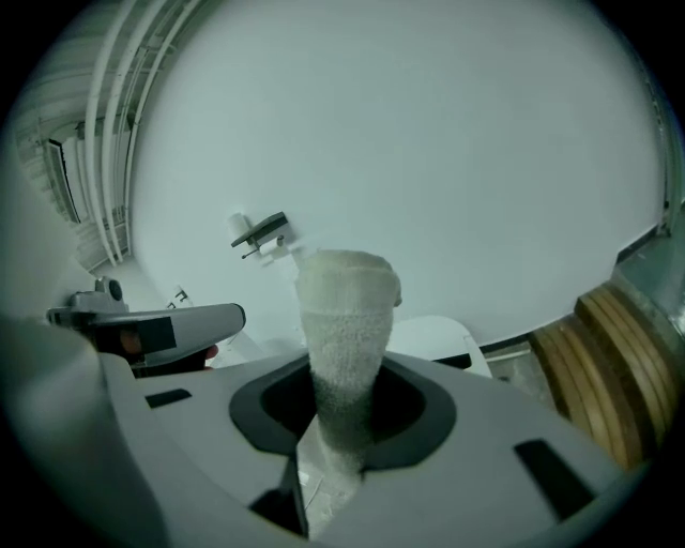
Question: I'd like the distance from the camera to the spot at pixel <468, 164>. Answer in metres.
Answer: I'd say 0.357 metres.

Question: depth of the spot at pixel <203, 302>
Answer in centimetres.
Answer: Its depth is about 126.6 centimetres.

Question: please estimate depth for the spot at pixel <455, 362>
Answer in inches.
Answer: About 14.3 inches.

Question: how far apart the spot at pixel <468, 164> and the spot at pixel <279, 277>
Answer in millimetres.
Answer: About 889 millimetres.

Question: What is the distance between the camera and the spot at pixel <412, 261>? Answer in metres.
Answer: The camera is 0.562 metres from the spot at pixel <412, 261>.

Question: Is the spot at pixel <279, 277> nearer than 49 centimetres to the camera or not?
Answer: no

